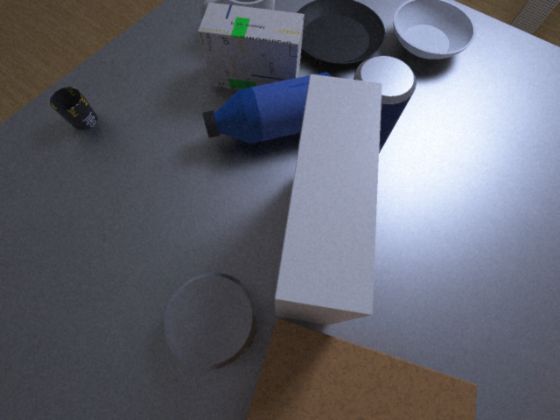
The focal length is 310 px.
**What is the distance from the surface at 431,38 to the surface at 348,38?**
4.8 inches

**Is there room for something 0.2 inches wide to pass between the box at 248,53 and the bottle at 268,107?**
yes

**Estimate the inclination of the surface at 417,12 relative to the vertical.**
42 deg

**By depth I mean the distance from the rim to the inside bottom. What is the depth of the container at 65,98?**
1.5 inches

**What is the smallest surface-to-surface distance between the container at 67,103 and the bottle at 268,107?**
5.7 inches

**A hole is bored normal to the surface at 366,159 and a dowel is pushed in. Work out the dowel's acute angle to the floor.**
90 deg

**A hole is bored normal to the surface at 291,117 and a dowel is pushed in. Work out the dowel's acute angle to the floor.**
30 deg

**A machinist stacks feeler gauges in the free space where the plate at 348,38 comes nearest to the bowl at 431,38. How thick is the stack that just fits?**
0.5 inches

